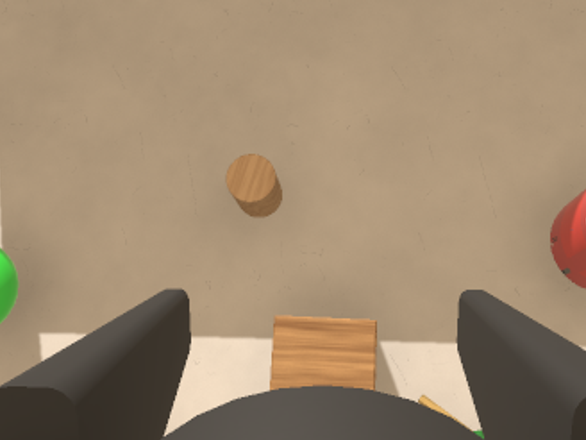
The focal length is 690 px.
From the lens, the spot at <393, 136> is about 486 mm away.
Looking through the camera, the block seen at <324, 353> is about 398 mm away.
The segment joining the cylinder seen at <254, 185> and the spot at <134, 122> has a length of 122 mm.
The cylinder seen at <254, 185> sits 440 mm from the camera.
